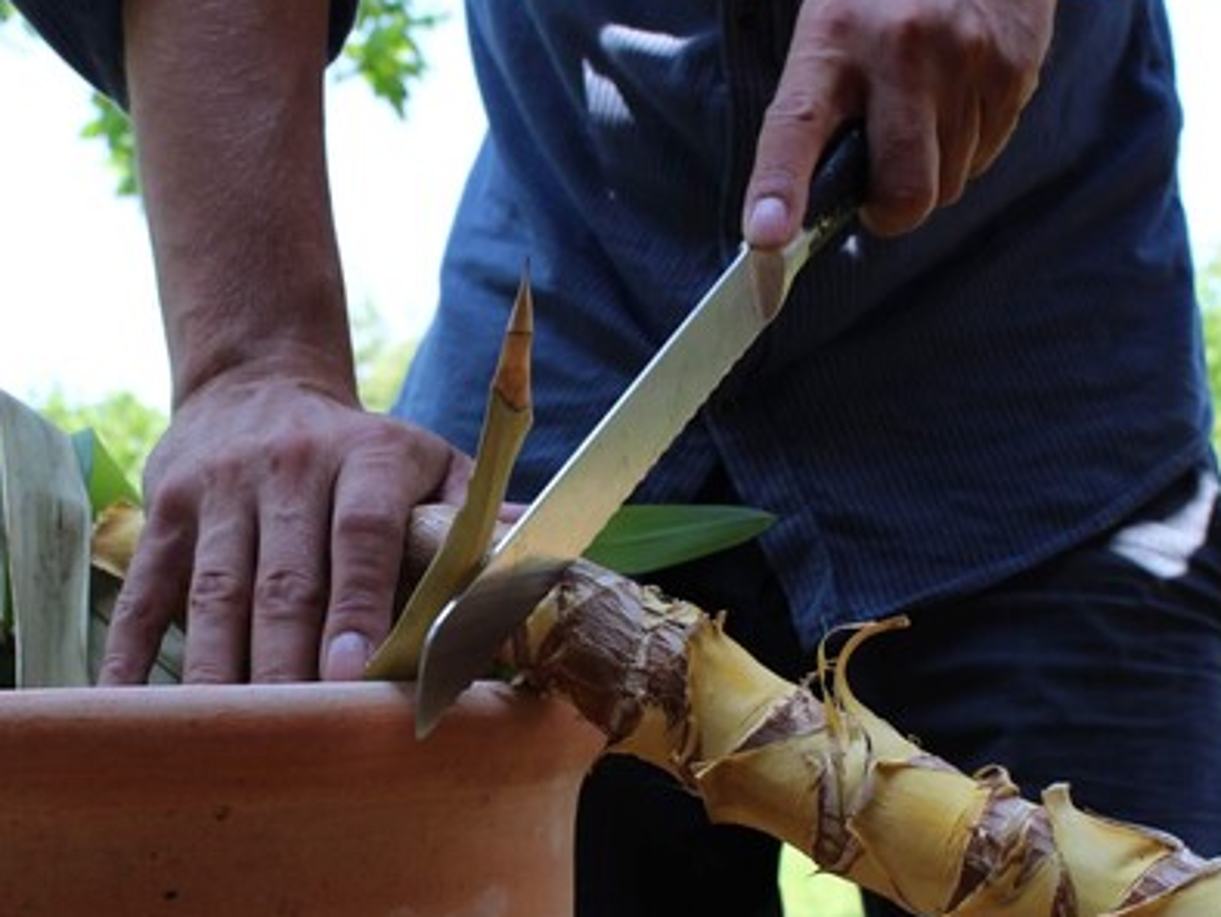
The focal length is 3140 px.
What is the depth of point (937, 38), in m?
1.188
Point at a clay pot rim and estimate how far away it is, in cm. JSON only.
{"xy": [91, 701], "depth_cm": 105.0}
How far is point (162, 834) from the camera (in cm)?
105.9
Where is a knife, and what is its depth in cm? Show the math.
Position in the image: (633, 441)
Endpoints: (416, 720), (863, 131)
Apparent span = sqrt((863 - 416)**2 + (720 - 131)**2) = 739 px
Real span ~ 26.6 cm
Distance = focal length * real span / apparent span = 3140 * 26.6 / 739 = 113.0 cm
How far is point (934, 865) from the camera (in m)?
1.056
